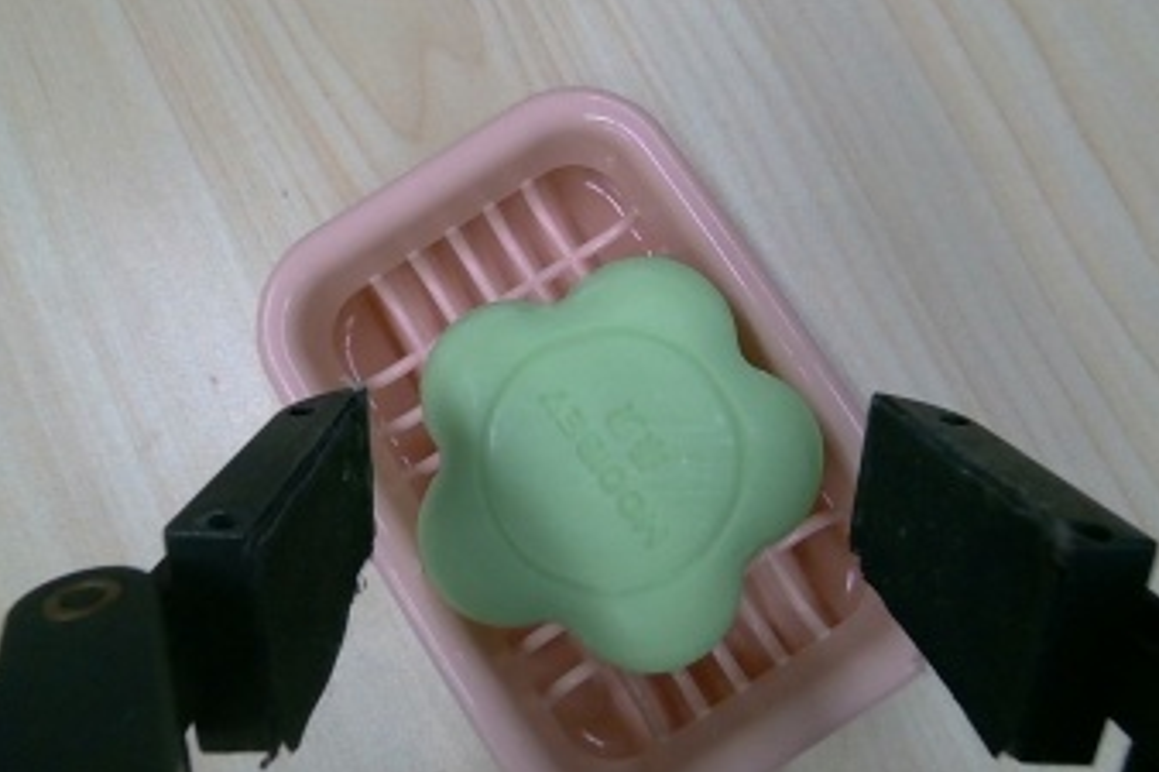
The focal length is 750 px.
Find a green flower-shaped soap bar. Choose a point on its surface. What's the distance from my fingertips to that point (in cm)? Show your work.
Where the fingertips would meet: pixel (599, 423), depth ≈ 11.2 cm
Green flower-shaped soap bar: pixel (629, 447), depth ≈ 11.3 cm
Forward = object depth - fingertip depth = 11.3 - 11.2 = 0.1 cm
Right of the fingertips ≈ 0.5 cm
Down from the fingertips ≈ 0.4 cm
Total distance = √(forward² + right² + down²) = √(0.1² + 0.5² + 0.4²) = 0.6 cm
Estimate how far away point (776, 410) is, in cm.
11.6
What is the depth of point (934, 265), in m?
0.16
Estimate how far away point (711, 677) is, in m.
0.14
